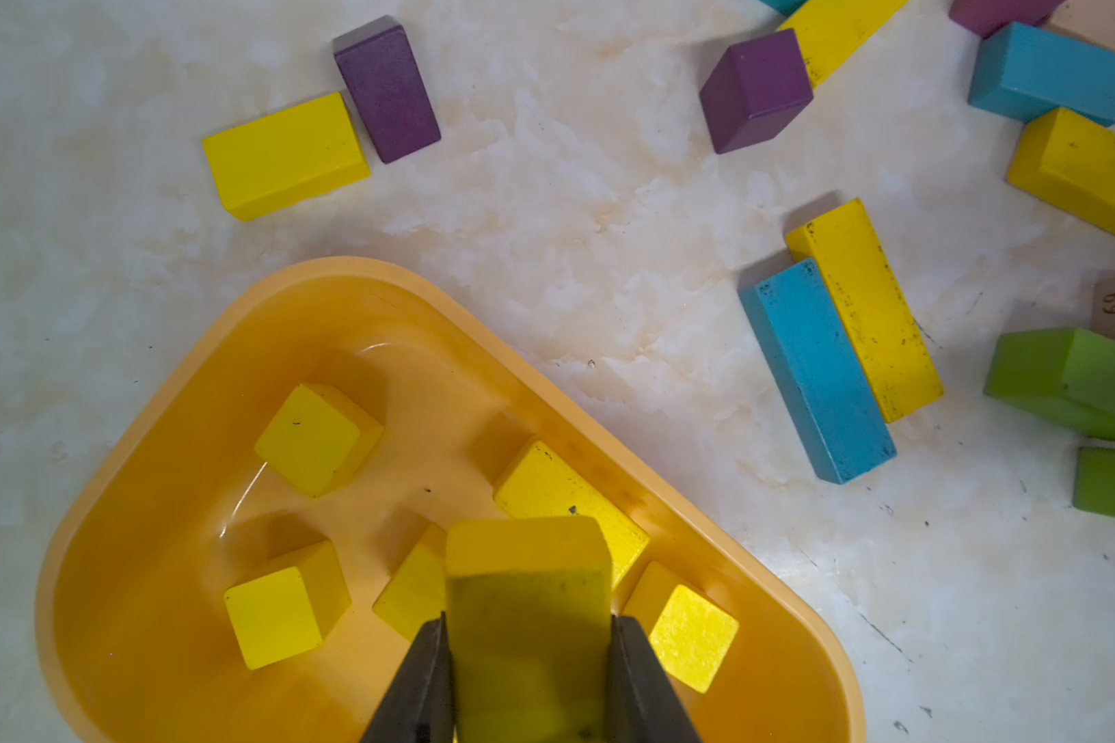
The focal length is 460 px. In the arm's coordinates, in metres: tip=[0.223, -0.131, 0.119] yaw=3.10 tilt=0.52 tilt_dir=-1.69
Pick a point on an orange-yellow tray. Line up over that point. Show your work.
Orange-yellow tray: at (357, 272)
Where the gripper would land: (522, 649)
Gap right in the image ≈ -0.049 m
Gap up in the image ≈ 0.086 m
Image right, in the arm's axes = (cos(yaw), sin(yaw)) = (cos(3.10), sin(3.10)) = (-0.999, 0.042)
Image up, in the arm's axes = (-sin(yaw), cos(yaw)) = (-0.042, -0.999)
Move = gap right × image right + gap up × image up = -0.049 × (-0.999, 0.042) + 0.086 × (-0.042, -0.999) = (0.045, -0.088) m
Goal = tip + move = (0.223, -0.131) + (0.045, -0.088) = (0.268, -0.219) m
Distance to move = √(0.045² + (-0.088)²) = 0.099 m
Lined up already (within 0.02 m)? 0.099 ≥ 0.02, so no
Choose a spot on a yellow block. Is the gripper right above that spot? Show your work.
Yellow block: at (529, 564)
Where the gripper would land: (522, 649)
Gap right in the image ≈ 0.000 m
Gap up in the image ≈ 0.021 m
Image right, in the arm's axes = (cos(yaw), sin(yaw)) = (cos(3.10), sin(3.10)) = (-0.999, 0.042)
Image up, in the arm's axes = (-sin(yaw), cos(yaw)) = (-0.042, -0.999)
Move = gap right × image right + gap up × image up = 0.000 × (-0.999, 0.042) + 0.021 × (-0.042, -0.999) = (-0.001, -0.021) m
Goal = tip + move = (0.223, -0.131) + (-0.001, -0.021) = (0.222, -0.152) m
Distance to move = √((-0.001)² + (-0.021)²) = 0.021 m
Lined up (within 0.02 m)? 0.021 ≥ 0.02, so no
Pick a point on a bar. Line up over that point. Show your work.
Bar: at (866, 310)
Where the gripper would land: (522, 649)
Gap right in the image ≈ 0.154 m
Gap up in the image ≈ 0.087 m
Image right, in the arm's axes = (cos(yaw), sin(yaw)) = (cos(3.10), sin(3.10)) = (-0.999, 0.042)
Image up, in the arm's axes = (-sin(yaw), cos(yaw)) = (-0.042, -0.999)
Move = gap right × image right + gap up × image up = 0.154 × (-0.999, 0.042) + 0.087 × (-0.042, -0.999) = (-0.158, -0.080) m
Goal = tip + move = (0.223, -0.131) + (-0.158, -0.080) = (0.065, -0.211) m
Distance to move = √((-0.158)² + (-0.080)²) = 0.177 m
Lined up already (within 0.02 m)? 0.177 ≥ 0.02, so no
